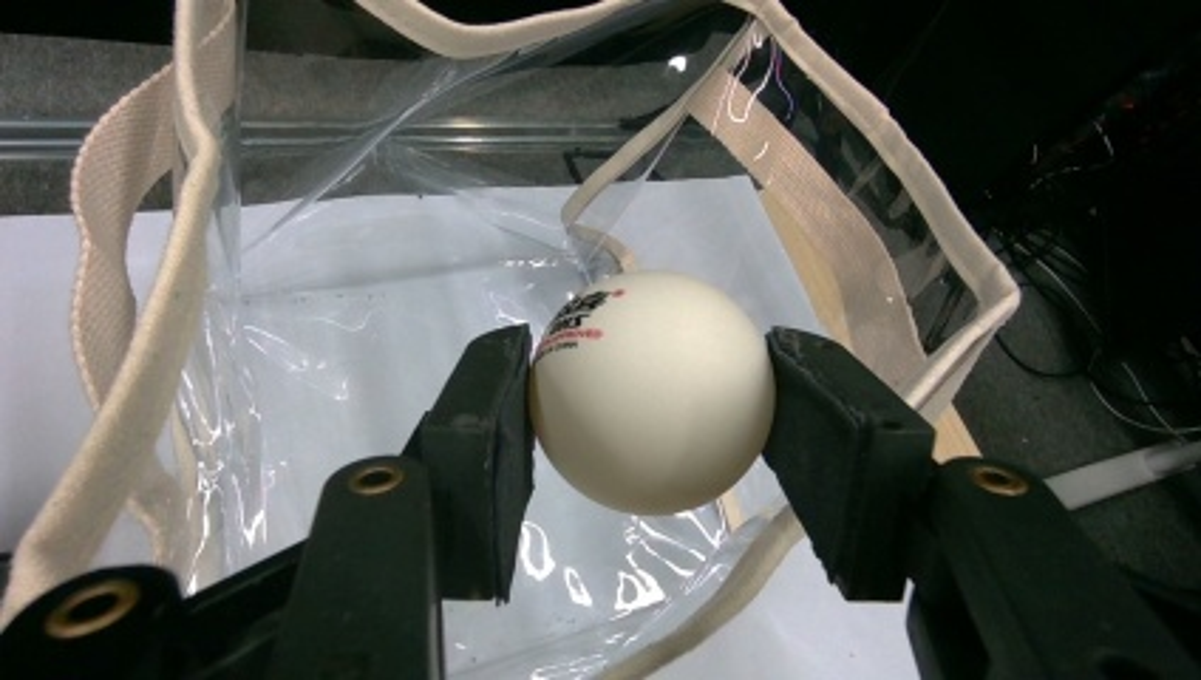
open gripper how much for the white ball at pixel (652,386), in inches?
1.4 inches.
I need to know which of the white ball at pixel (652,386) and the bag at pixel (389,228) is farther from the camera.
The bag.
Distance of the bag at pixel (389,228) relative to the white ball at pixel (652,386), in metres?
0.310 metres.
